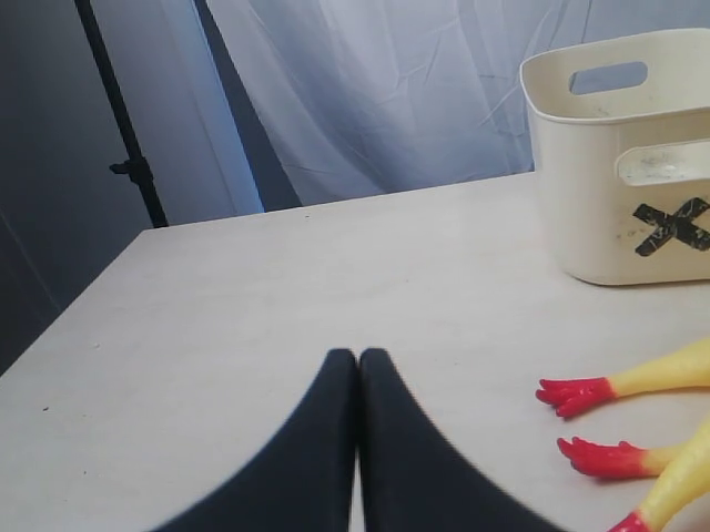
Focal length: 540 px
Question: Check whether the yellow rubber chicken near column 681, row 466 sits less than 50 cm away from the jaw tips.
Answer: Yes

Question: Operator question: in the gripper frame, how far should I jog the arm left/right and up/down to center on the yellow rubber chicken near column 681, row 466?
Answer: Right by 15.2 cm, then down by 11.7 cm

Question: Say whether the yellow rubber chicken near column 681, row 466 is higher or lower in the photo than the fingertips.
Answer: Lower

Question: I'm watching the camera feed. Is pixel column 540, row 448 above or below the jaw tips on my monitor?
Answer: Below

